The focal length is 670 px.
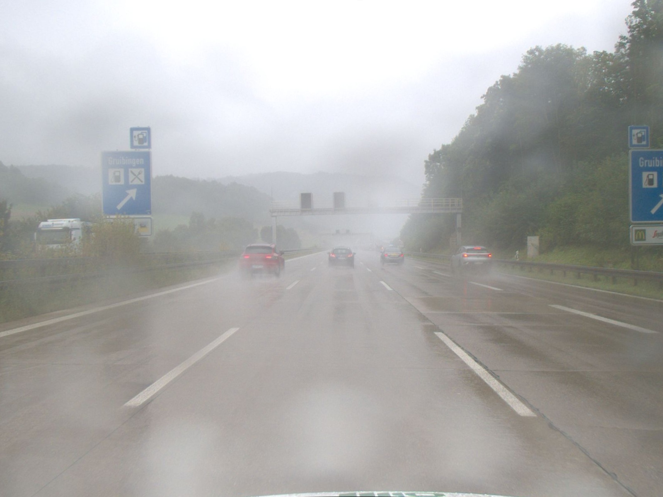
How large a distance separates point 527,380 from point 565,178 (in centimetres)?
2133

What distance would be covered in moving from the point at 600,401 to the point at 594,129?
22457mm

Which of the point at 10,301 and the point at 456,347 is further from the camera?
the point at 10,301

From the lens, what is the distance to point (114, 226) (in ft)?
89.2

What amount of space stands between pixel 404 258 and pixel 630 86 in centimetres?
3154

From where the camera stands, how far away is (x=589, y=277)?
2720cm

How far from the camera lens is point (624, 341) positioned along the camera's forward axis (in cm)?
2654

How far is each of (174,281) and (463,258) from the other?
56.0ft

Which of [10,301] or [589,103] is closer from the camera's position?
[10,301]

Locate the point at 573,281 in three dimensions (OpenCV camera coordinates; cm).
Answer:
(1056, 139, 2879)

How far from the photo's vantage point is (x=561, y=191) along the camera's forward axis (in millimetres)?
27385

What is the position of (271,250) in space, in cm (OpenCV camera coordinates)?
(-271, 10, 3053)

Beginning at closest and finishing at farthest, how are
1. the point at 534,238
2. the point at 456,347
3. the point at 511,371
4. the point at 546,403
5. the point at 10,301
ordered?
the point at 546,403
the point at 511,371
the point at 456,347
the point at 10,301
the point at 534,238

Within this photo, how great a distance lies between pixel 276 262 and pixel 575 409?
24.5 metres

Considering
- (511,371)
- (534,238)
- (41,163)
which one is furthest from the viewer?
(534,238)

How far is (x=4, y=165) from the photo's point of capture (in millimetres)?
24795

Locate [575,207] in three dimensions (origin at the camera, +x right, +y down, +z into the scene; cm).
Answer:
(1010, -162, 2736)

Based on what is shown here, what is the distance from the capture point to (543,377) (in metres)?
7.90

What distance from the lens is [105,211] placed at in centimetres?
2710

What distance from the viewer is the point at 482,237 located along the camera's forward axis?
6203 cm

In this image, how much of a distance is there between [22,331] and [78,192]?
15.2 m

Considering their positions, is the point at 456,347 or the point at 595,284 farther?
the point at 595,284

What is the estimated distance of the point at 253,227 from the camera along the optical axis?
91.8 feet
